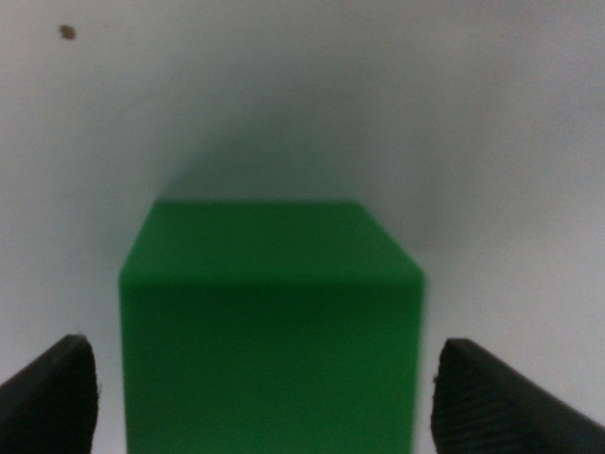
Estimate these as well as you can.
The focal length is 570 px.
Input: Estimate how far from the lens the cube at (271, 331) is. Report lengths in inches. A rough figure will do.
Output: 4
